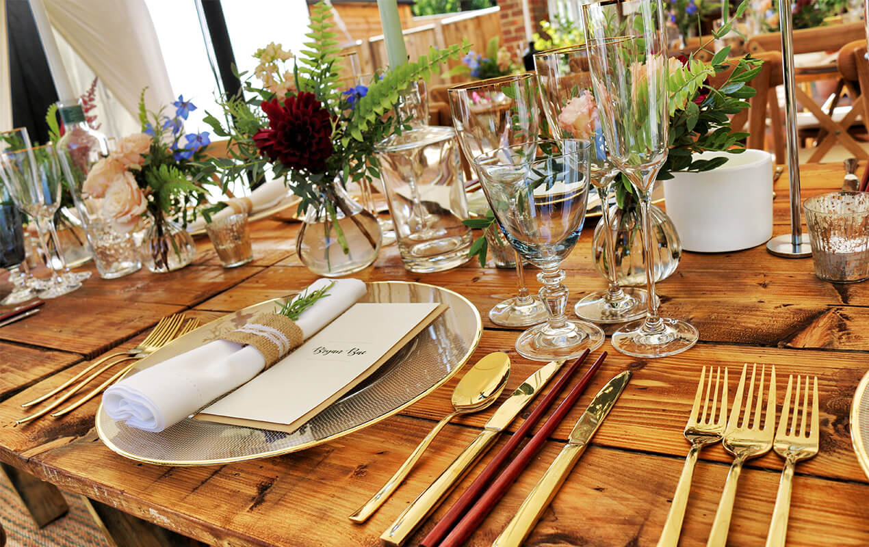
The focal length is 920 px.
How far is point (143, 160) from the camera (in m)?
1.132
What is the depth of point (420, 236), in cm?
97.4
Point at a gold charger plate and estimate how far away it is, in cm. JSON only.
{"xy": [336, 417], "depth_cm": 62.3}
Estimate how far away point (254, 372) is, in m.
0.688
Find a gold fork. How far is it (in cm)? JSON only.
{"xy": [105, 367], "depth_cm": 84.9}
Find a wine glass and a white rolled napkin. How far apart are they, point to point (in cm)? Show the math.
Wine glass: at (586, 126), depth ≈ 69.7 cm
White rolled napkin: at (212, 367), depth ≈ 67.2 cm
Difference across the image ≈ 33.2 cm
Depth difference = 69.7 - 67.2 = 2.5 cm
Distance = √(difference across the image² + depth difference²) = √(33.2² + 2.5²) = 33.3 cm
